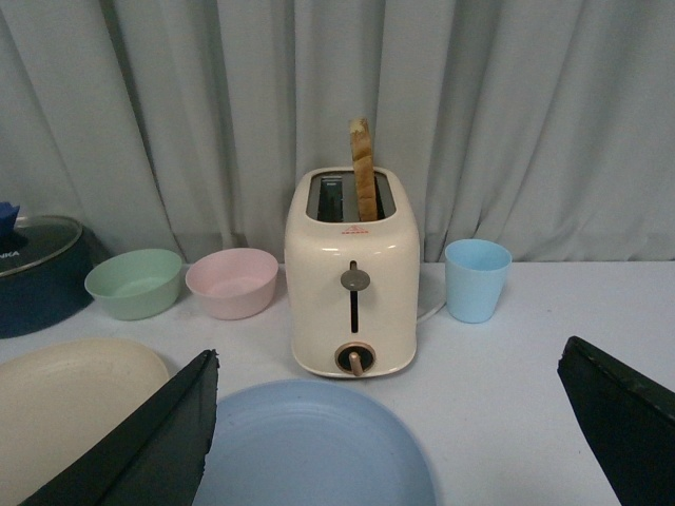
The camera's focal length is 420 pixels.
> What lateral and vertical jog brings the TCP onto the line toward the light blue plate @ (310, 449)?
3.2 cm left, then 25.2 cm down
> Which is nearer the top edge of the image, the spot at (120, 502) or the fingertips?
the fingertips
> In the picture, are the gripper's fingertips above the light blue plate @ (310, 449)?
yes
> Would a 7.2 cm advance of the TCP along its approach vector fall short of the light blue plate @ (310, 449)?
yes
